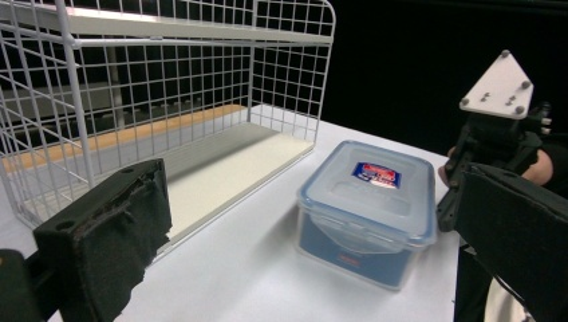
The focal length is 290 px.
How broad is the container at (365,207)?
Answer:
My estimate is 12.5 centimetres.
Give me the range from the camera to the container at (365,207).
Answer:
Close to 27.0 centimetres.
